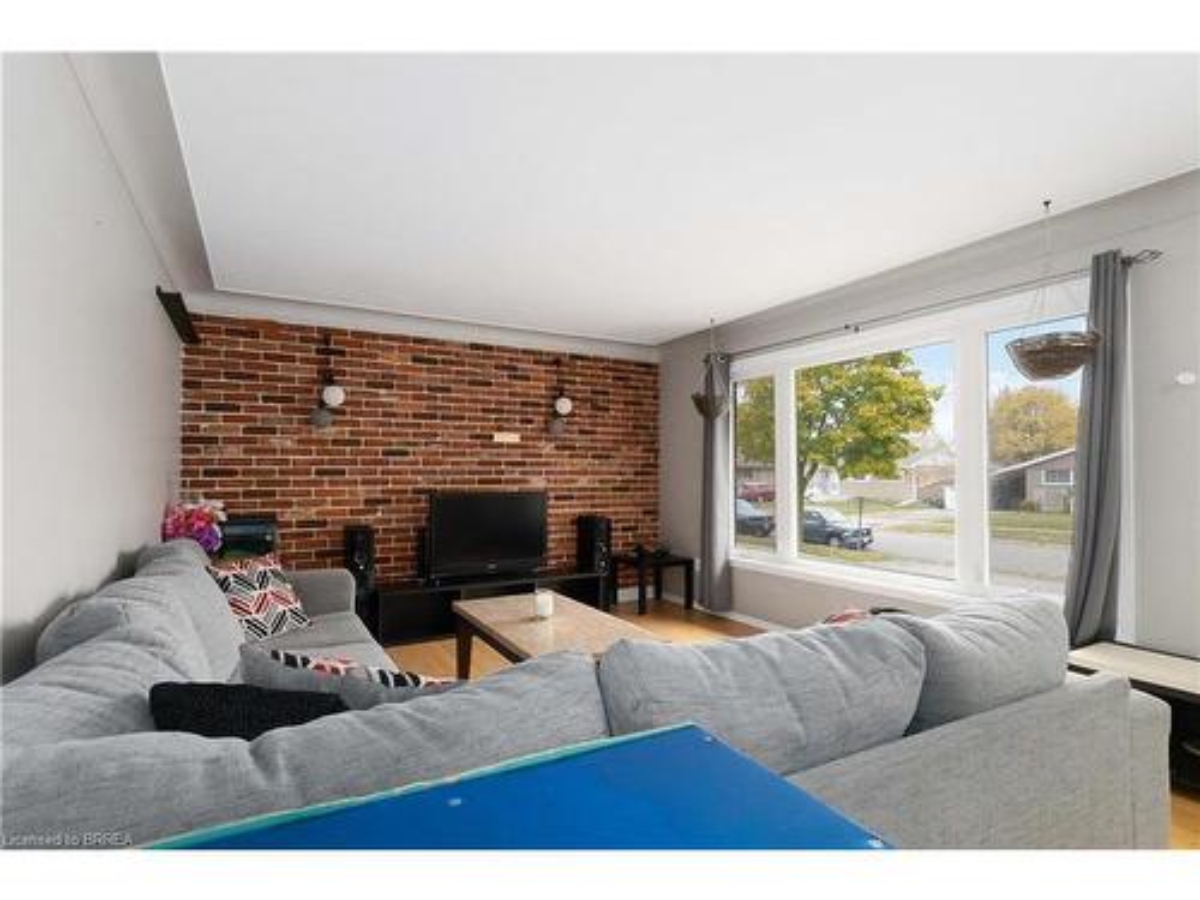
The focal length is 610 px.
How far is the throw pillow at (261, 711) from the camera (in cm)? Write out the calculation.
Endpoints: (148, 699), (348, 708)
Actual size ≈ 31.5 cm
Size in pixels = √((348 − 148)² + (708 − 699)²) = 200 px
Distance from the camera = focal length × actual size / size in pixels = 610 × 31.5 / 200 = 96.1 cm
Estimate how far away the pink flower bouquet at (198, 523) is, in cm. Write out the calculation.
Endpoints: (162, 522), (224, 522)
Actual size ≈ 32.4 cm
Size in pixels = 224 − 162 = 62 px
Distance from the camera = focal length × actual size / size in pixels = 610 × 32.4 / 62 = 318.8 cm
